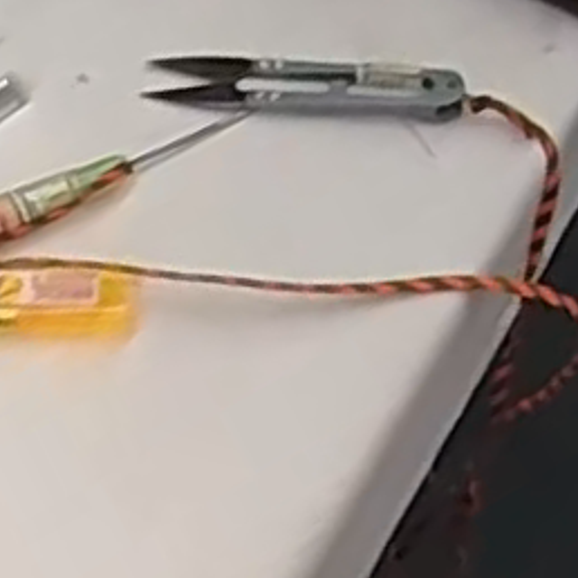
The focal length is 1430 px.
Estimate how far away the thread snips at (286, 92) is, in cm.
46.8
